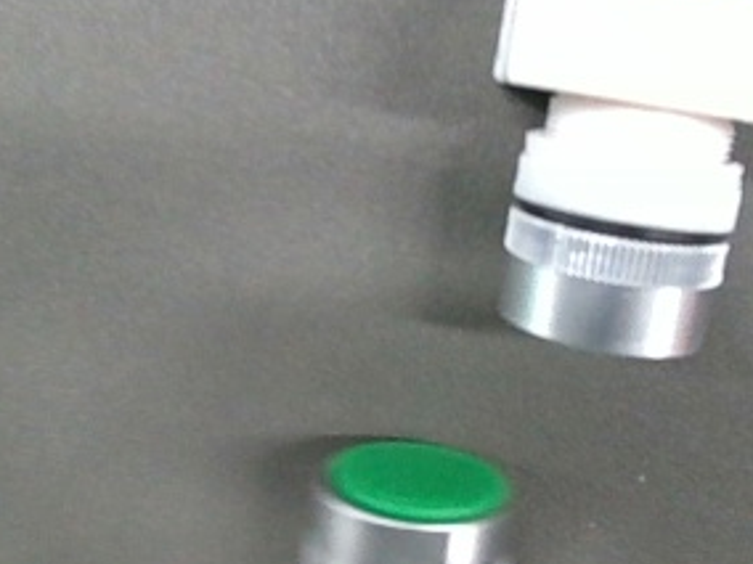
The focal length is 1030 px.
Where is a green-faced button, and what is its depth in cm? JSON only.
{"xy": [425, 483], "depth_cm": 13.3}
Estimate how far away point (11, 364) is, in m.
0.151
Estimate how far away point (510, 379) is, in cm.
15.1
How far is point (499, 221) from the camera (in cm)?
14.4
